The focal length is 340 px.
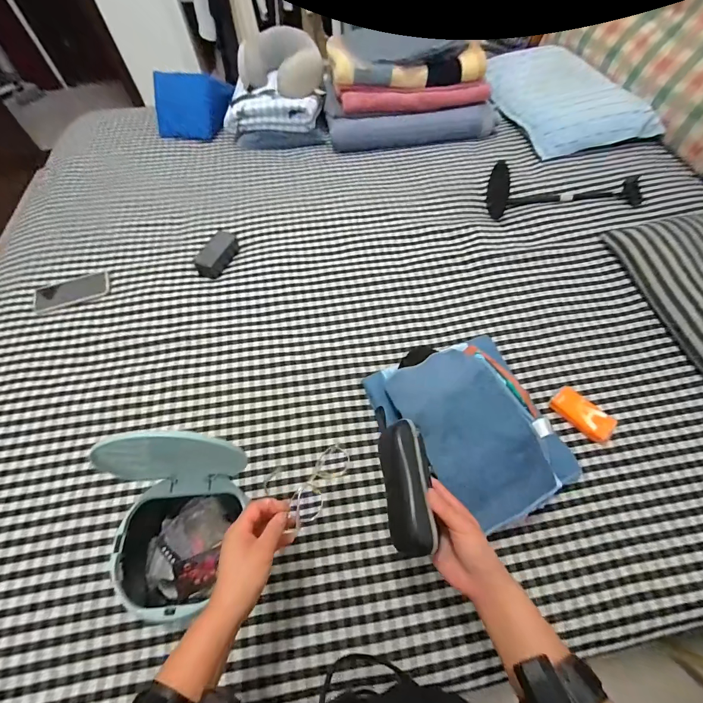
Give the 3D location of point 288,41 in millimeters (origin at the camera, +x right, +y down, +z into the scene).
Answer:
(-254, -1255, 1364)

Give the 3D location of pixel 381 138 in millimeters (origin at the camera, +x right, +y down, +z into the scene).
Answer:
(102, -725, 1145)

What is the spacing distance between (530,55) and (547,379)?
1350mm

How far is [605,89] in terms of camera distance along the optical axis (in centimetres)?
115.5

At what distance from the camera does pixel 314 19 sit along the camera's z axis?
2039 mm

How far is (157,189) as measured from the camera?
1051 millimetres

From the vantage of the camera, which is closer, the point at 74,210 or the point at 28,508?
the point at 28,508

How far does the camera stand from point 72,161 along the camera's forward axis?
3.692 ft

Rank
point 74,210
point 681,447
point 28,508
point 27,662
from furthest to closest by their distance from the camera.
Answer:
point 74,210, point 681,447, point 28,508, point 27,662

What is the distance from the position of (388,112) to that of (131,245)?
3.008 feet

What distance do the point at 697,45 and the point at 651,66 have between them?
4.80 inches

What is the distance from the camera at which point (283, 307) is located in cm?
38.4

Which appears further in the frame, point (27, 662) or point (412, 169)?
point (412, 169)

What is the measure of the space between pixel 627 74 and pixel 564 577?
159.6 centimetres

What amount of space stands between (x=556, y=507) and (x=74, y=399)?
0.96 m

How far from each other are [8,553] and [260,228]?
84.6 cm

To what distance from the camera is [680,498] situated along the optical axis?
2.009 feet

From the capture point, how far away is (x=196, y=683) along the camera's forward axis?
312 millimetres

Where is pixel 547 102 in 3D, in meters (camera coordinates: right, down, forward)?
(0.671, -0.854, 1.153)

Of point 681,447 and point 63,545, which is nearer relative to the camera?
point 63,545

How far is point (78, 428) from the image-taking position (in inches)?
26.09

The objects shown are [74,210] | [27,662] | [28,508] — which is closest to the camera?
[27,662]

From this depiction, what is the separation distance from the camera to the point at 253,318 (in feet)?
1.24
